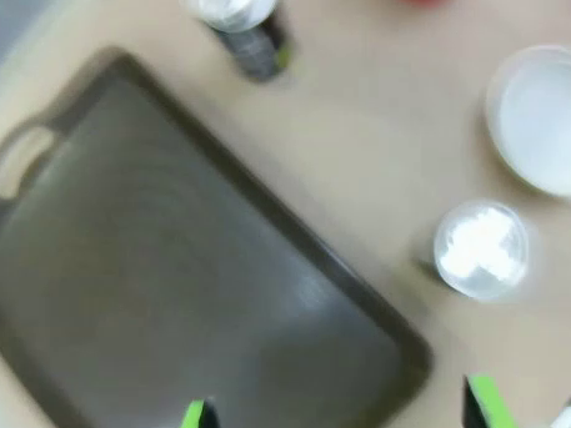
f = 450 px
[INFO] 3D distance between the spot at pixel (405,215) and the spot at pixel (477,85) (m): 0.120
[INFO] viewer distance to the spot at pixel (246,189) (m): 0.339
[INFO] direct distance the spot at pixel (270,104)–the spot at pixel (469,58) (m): 0.163
